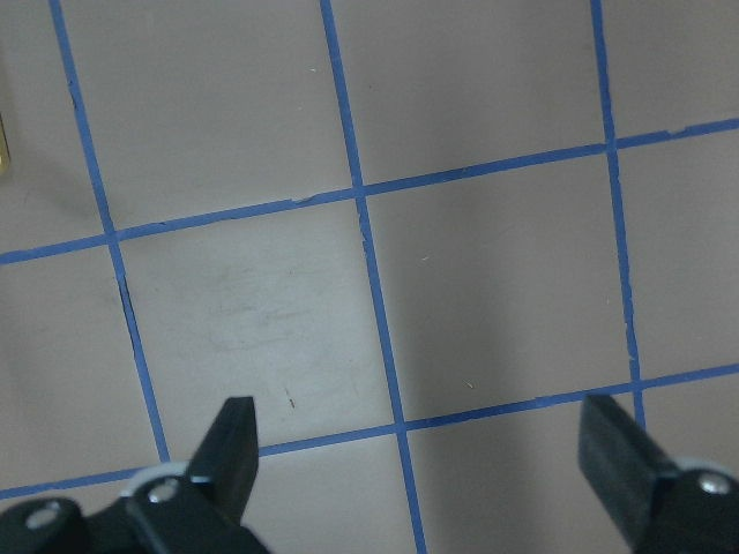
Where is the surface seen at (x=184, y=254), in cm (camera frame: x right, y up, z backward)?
(-18.4, 2.0, -51.1)

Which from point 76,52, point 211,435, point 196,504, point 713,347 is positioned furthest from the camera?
point 713,347

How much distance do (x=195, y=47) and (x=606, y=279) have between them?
439 millimetres

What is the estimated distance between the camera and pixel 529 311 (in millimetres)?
524

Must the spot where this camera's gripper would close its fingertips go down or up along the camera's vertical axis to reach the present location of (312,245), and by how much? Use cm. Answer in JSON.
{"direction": "up", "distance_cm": 6.7}

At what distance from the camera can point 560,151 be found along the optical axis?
50.2cm

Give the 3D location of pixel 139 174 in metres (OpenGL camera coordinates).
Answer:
(-0.222, 0.093, -0.500)

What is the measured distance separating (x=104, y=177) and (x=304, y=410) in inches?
11.44

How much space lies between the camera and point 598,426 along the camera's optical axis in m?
0.131

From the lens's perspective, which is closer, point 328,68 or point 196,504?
point 196,504

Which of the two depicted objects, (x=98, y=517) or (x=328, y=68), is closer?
(x=98, y=517)

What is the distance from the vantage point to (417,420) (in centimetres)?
54.0

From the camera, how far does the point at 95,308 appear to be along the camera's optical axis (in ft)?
1.699

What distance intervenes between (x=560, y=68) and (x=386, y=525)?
0.478 metres

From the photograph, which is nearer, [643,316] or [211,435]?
[211,435]

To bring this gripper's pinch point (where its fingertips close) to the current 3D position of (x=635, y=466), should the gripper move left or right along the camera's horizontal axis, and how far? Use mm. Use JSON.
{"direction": "right", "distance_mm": 42}

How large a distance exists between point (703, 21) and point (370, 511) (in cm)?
56.6

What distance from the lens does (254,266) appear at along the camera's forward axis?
514 millimetres

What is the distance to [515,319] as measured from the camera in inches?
20.69

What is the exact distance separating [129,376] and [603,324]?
466mm

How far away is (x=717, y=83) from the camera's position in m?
0.495

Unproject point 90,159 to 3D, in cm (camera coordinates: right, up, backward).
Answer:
(-26.6, 10.6, -49.7)

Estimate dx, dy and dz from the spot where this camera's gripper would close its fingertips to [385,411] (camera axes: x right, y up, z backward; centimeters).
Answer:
(-0.5, -9.7, -37.8)

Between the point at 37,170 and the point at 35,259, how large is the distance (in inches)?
3.28

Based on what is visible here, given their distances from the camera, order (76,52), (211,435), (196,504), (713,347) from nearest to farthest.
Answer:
(196,504) < (211,435) < (76,52) < (713,347)

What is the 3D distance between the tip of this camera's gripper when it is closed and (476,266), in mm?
370

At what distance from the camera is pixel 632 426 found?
123mm
